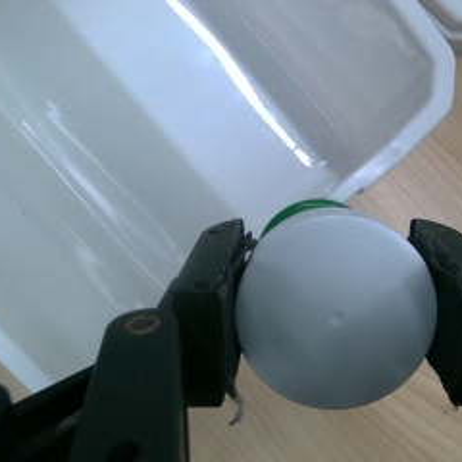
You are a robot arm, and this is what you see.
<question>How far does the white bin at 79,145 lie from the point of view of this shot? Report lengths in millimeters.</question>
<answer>around 254 millimeters</answer>
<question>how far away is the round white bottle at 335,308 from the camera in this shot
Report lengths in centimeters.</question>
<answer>around 8.2 centimeters</answer>
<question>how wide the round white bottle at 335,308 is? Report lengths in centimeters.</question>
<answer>around 4.0 centimeters</answer>
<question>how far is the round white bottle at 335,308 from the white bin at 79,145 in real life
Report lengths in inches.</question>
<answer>around 9.1 inches</answer>
